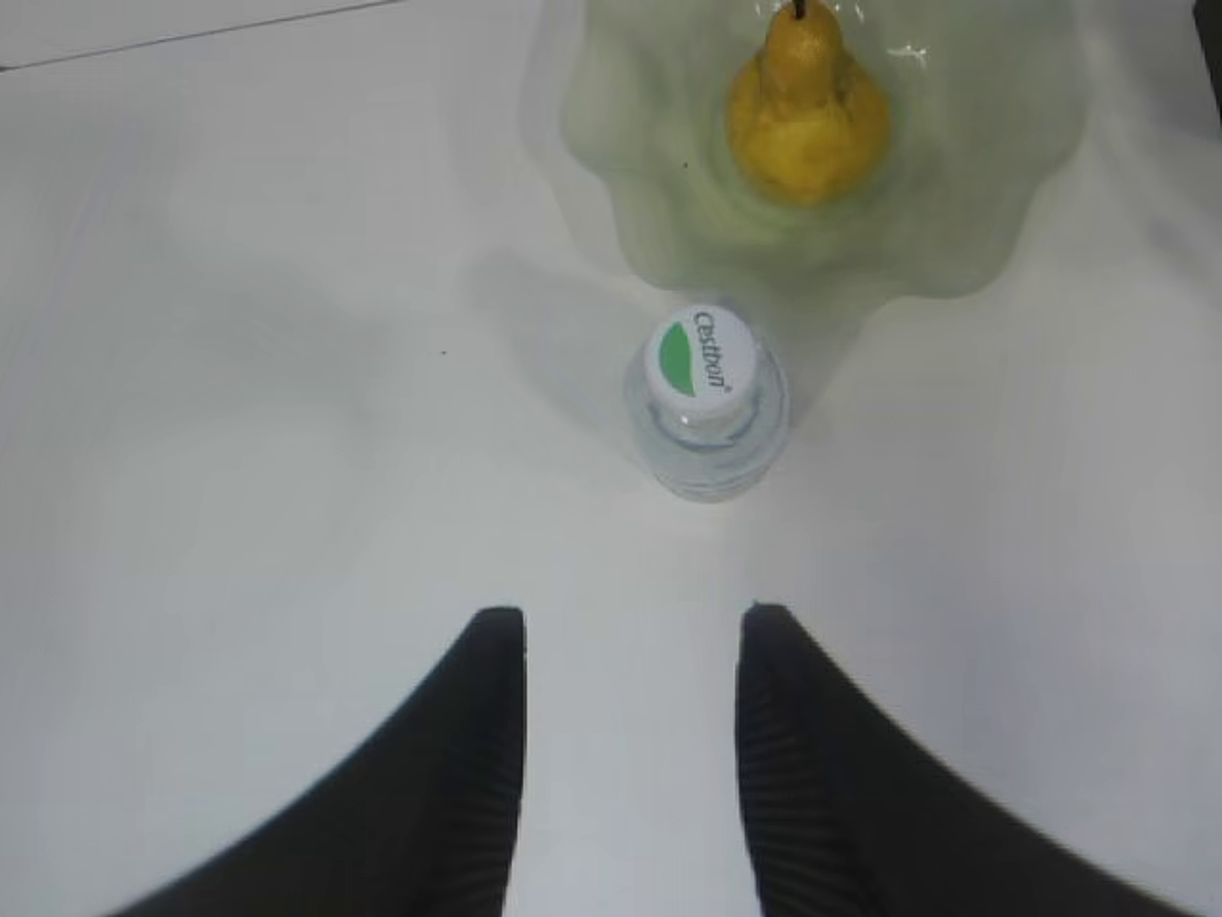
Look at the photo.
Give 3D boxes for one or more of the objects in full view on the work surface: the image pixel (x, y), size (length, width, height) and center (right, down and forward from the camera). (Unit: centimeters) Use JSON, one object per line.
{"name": "clear plastic water bottle", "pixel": [707, 400], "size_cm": [5.2, 4.2, 17.6], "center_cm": [3.7, -1.0, 34.8]}

